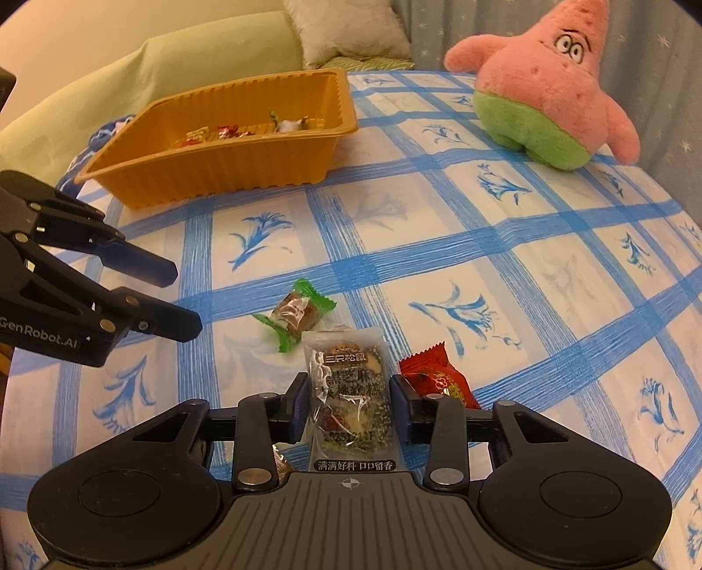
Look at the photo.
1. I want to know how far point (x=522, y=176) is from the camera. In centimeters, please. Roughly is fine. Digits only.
30
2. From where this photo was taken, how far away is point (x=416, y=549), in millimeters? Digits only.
39
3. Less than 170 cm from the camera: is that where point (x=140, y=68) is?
yes
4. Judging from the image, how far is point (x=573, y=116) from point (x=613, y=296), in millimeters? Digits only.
190
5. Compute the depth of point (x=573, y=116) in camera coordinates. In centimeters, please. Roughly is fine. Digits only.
24
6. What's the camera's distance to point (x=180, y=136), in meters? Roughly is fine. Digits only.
0.37
